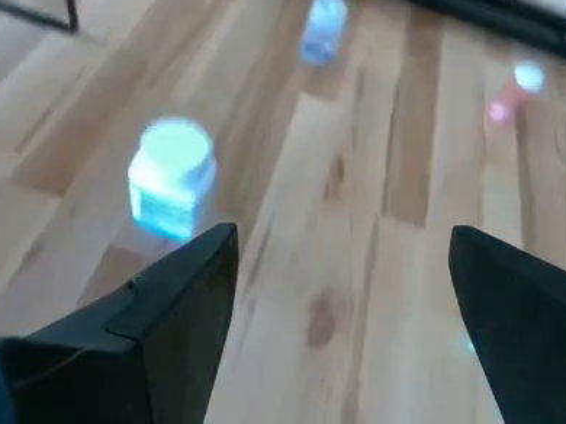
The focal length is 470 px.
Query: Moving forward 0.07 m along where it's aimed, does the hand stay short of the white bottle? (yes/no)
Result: yes
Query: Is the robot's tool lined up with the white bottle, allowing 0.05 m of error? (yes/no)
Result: no
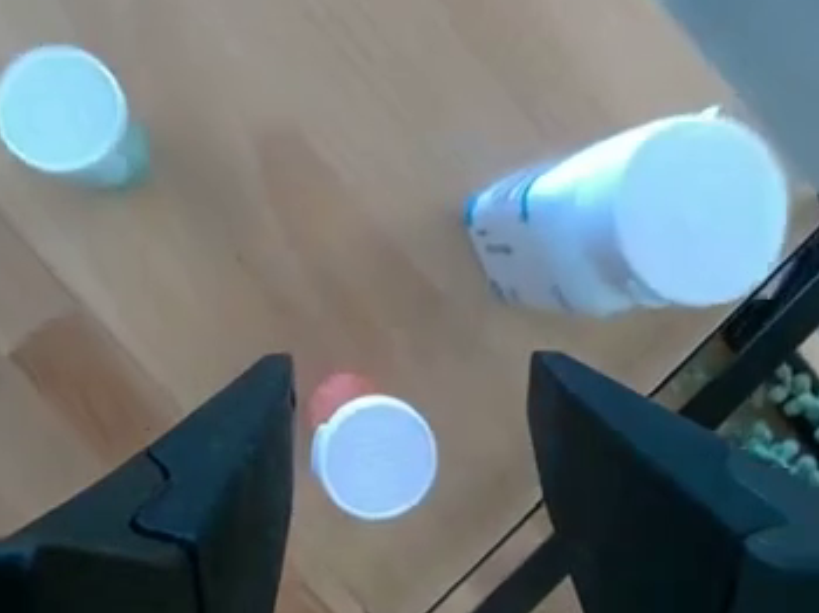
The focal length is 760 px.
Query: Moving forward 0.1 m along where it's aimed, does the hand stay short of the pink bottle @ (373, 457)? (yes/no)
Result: no
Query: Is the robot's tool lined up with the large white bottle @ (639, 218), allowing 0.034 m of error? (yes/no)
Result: no
